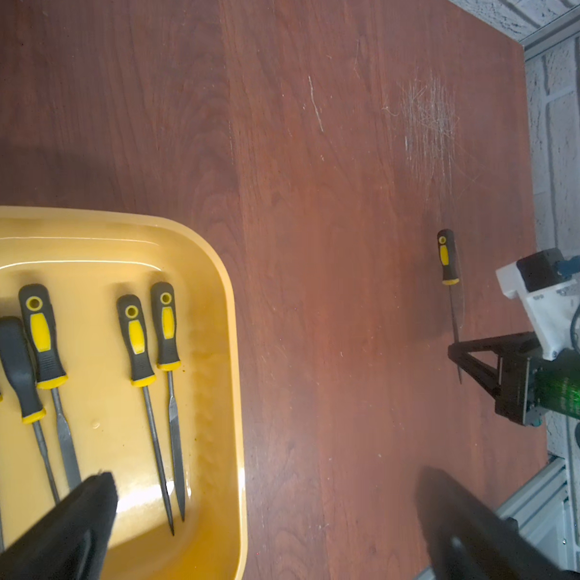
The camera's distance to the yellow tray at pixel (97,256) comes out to 22.9 centimetres.
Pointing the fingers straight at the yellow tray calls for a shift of 12.2 centimetres to the left and 0.8 centimetres up.
